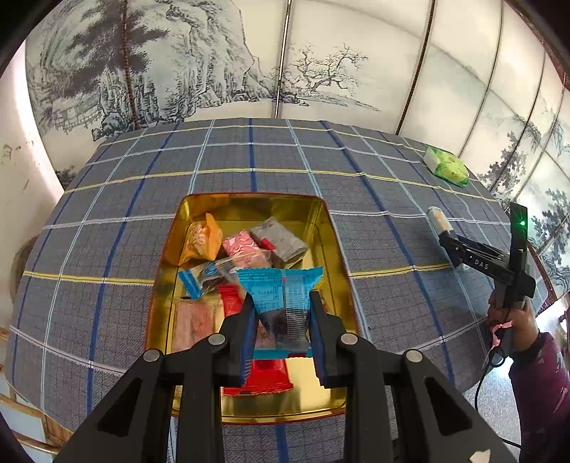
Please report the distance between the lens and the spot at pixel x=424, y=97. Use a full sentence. In this image, the depth of the spot at pixel x=424, y=97 is roughly 0.603 m.
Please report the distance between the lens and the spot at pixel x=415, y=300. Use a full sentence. In this image, the depth of the spot at pixel x=415, y=300 is roughly 0.245 m.
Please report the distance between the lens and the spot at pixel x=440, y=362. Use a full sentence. In this image, the depth of the spot at pixel x=440, y=362 is roughly 0.190 m.
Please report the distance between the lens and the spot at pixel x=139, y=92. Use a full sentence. In this image, the depth of the spot at pixel x=139, y=92 is roughly 0.467 m.
